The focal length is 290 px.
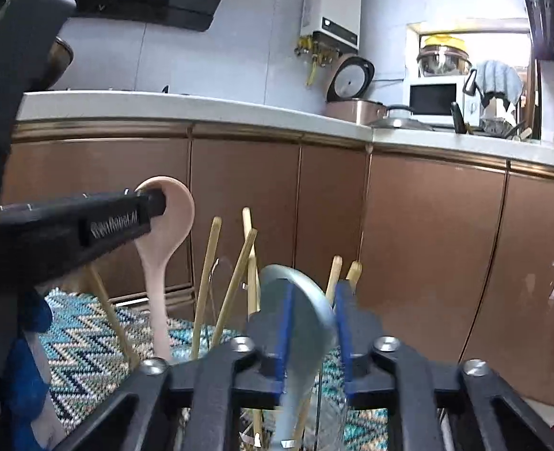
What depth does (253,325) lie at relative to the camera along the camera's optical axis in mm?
98

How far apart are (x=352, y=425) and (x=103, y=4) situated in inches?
47.84

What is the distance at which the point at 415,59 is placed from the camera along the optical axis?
1239mm

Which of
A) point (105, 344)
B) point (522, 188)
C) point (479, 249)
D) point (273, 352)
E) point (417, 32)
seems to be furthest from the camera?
point (417, 32)

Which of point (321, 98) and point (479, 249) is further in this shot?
point (321, 98)

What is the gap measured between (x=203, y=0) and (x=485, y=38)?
1.32 m

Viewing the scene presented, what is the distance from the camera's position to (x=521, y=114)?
2.625ft

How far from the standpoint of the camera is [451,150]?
68.0 centimetres

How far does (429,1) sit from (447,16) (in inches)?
5.73

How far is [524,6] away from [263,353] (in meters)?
1.66

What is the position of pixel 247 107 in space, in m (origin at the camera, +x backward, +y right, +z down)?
(-0.579, -0.067, -0.245)

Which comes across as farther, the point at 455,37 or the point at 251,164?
the point at 455,37

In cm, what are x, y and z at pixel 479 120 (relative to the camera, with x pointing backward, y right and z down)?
(-96.6, 84.2, -44.0)

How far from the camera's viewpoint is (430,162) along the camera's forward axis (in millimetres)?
737

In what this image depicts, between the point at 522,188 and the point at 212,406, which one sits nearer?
the point at 212,406

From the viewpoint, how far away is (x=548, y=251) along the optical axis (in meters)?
0.49

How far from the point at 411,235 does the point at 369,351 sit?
2.708 ft

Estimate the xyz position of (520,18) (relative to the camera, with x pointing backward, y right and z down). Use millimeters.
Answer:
(-733, 1090, -962)

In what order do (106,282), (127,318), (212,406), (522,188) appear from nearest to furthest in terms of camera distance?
(212,406), (127,318), (106,282), (522,188)

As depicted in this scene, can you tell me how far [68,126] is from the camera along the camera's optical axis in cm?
37.7

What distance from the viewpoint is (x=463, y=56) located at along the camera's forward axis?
1020 millimetres

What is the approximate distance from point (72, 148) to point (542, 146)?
3.246 feet

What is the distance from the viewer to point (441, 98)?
1.10m
